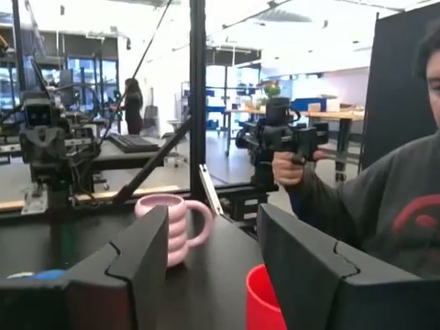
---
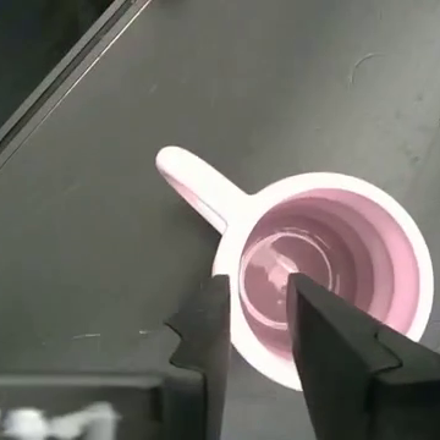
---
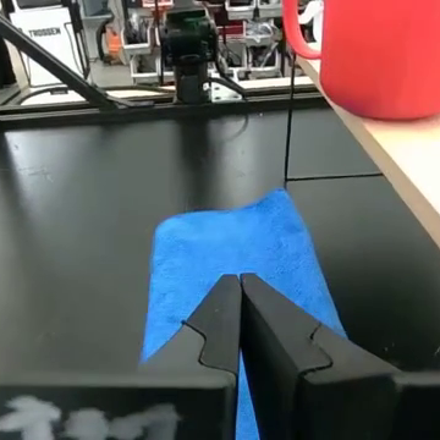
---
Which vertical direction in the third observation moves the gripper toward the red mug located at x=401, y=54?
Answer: Up
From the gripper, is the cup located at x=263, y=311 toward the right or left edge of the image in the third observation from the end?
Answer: Right
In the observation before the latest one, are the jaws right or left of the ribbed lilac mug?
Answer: Left
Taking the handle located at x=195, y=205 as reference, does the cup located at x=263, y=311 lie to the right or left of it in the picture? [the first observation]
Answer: Right
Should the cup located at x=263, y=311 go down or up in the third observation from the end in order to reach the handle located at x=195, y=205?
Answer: Up
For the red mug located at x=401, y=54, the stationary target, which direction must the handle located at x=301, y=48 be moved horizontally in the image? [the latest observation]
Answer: Right
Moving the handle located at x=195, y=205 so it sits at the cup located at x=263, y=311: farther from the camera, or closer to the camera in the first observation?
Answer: Closer
